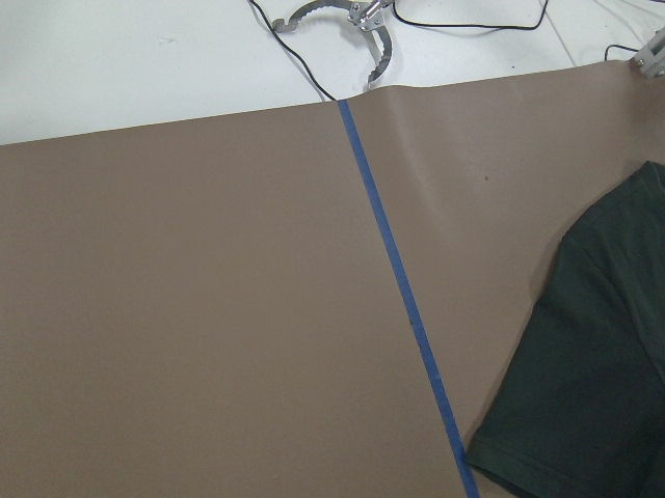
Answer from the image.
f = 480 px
- Give me the range from the camera to the spot at [395, 202]. (in millimetres)
= 457
- I want the one farther from the camera, the spot at [223, 240] or the spot at [553, 145].
= spot at [553, 145]
- what depth is the spot at [317, 111] at
(in millimetres)
= 480
- Need depth of the spot at [47, 360] from the camera. (in millimetres)
= 364
- Let me know the depth of the spot at [410, 154]. (in millimetres)
= 479
